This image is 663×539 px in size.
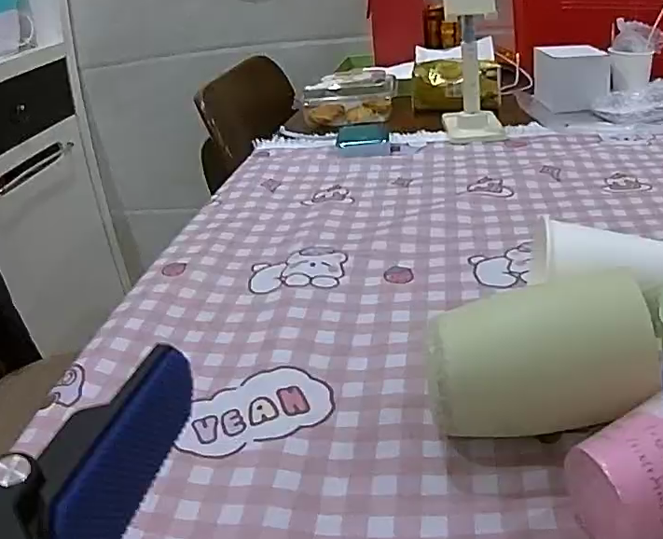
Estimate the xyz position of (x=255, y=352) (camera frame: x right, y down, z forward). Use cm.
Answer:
(-4.9, 5.2, 35.9)

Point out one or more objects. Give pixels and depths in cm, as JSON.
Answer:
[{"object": "toppled beige cup", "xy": [540, 357], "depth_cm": 23.2}]

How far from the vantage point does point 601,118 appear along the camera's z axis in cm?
69.0

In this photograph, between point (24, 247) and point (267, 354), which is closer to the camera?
point (267, 354)

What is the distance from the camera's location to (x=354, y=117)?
778 millimetres

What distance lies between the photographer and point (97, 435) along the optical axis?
0.279 feet

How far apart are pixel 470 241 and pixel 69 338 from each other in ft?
3.744

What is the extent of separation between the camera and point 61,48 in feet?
3.941

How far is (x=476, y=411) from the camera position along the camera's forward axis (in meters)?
0.242

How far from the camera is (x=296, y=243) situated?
1.576 ft

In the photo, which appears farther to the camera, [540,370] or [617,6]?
[617,6]

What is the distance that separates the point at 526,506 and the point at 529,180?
15.09 inches

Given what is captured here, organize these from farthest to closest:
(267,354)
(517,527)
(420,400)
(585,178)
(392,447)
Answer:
(585,178) → (267,354) → (420,400) → (392,447) → (517,527)

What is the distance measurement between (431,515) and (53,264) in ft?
4.001

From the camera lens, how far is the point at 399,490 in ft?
0.824

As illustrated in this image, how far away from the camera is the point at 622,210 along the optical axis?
457mm

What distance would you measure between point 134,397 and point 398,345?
0.867 ft

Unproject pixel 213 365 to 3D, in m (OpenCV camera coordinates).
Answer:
(-0.075, 0.061, 0.352)
